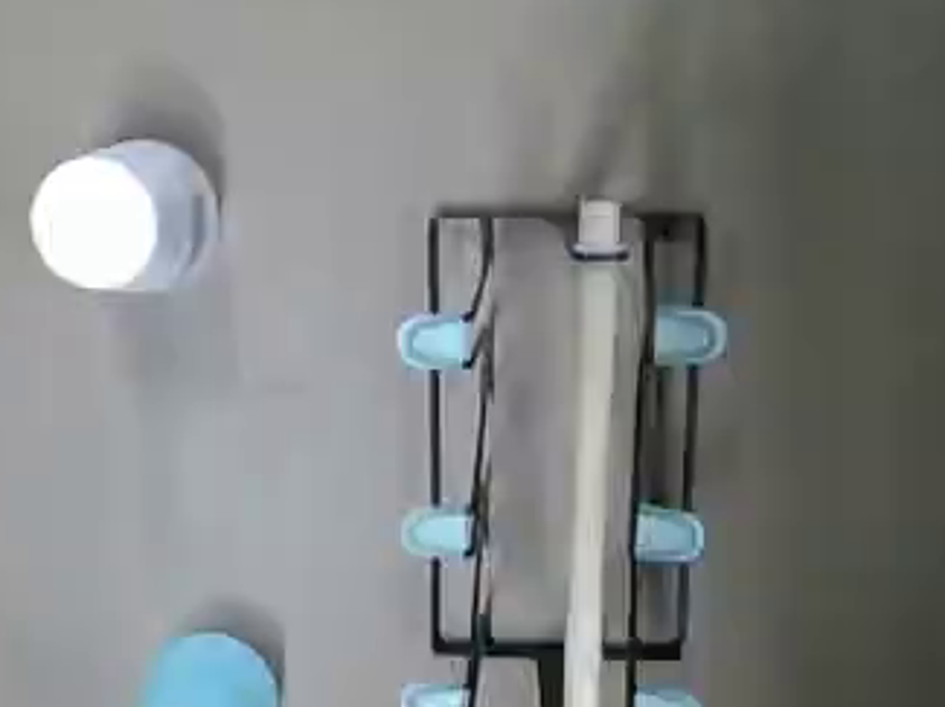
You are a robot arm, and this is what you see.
Is the smooth pale cylindrical cup at (x=123, y=216) narrow enough for the robot's fingers, which open to 5.6 inches? -> Yes
the spot where the smooth pale cylindrical cup at (x=123, y=216) is: what camera-relative move (left/right, up/down, forward/back) gets the blue cup at (x=213, y=702) there? Answer in inches. Round it. Count right and down and forward as positive. -> -1, -9, -3
